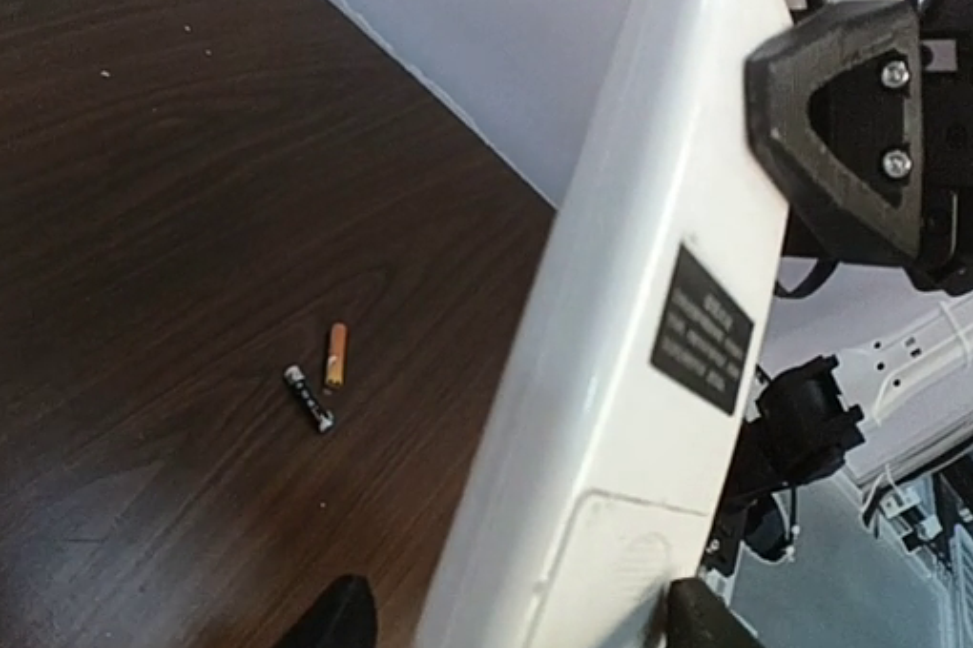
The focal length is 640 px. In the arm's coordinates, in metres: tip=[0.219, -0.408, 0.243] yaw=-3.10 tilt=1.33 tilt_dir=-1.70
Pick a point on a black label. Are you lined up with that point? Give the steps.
Black label: pixel (701, 344)
Spot straight below the gripper: (520, 608)
Error right in the picture ≈ 0.001 m
Error up in the picture ≈ 0.025 m
Picture right, in the arm's axes = (cos(yaw), sin(yaw)) = (cos(-3.10), sin(-3.10)) = (-0.999, -0.042)
Picture up, in the arm's axes = (-sin(yaw), cos(yaw)) = (0.042, -0.999)
Move = error right × picture right + error up × picture up = 0.001 × (-0.999, -0.042) + 0.025 × (0.042, -0.999) = (0.000, -0.025) m
New position = tip + move = (0.219, -0.408) + (0.000, -0.025) = (0.219, -0.433) m
Distance to move = √(0.000² + (-0.025)²) = 0.025 m
Lined up (within 0.02 m)? 0.025 ≥ 0.02, so no
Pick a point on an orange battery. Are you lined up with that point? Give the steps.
Orange battery: pixel (336, 353)
Spot straight below the gripper: (520, 608)
Error right in the picture ≈ 0.013 m (as if seen from straight overhead; perspective puts the point's pixel left of the landing spot)
Error up in the picture ≈ 0.221 m
Picture right, in the arm's axes = (cos(yaw), sin(yaw)) = (cos(-3.10), sin(-3.10)) = (-0.999, -0.042)
Picture up, in the arm's axes = (-sin(yaw), cos(yaw)) = (0.042, -0.999)
Move = error right × picture right + error up × picture up = 0.013 × (-0.999, -0.042) + 0.221 × (0.042, -0.999) = (-0.004, -0.221) m
New position = tip + move = (0.219, -0.408) + (-0.004, -0.221) = (0.215, -0.629) m
Distance to move = √((-0.004)² + (-0.221)²) = 0.221 m
Lined up (within 0.02 m)? 0.221 ≥ 0.02, so no
